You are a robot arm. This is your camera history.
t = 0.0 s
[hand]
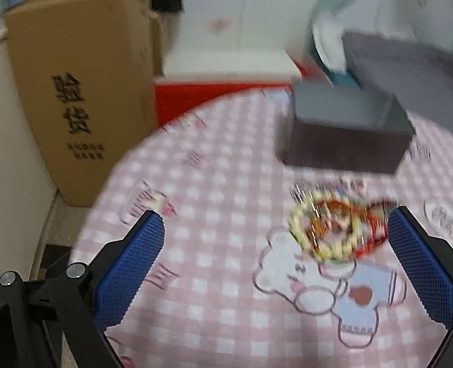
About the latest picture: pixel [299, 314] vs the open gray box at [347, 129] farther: The open gray box at [347, 129]
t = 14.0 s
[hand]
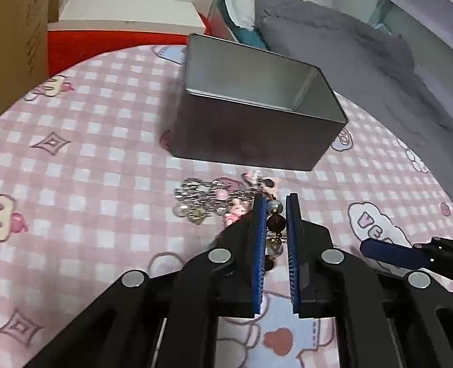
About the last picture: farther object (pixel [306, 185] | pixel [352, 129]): Pixel [352, 129]
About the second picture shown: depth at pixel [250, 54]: 25.1 cm
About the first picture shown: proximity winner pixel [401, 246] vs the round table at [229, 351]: Pixel [401, 246]
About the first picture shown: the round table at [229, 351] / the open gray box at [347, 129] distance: 23.0 cm
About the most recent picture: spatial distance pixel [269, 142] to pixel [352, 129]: 17.8 cm
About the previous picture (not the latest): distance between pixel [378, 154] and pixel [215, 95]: 98.9 cm
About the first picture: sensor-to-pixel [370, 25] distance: 124.8 cm
